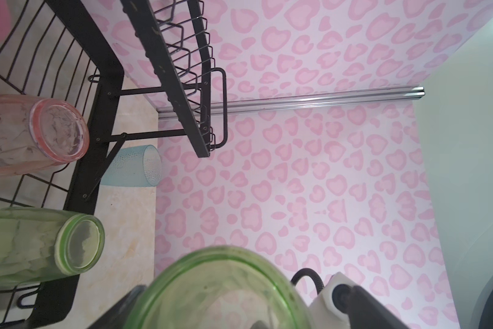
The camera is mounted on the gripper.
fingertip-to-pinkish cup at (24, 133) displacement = 204 millimetres left, 39 millimetres up, 130 millimetres forward
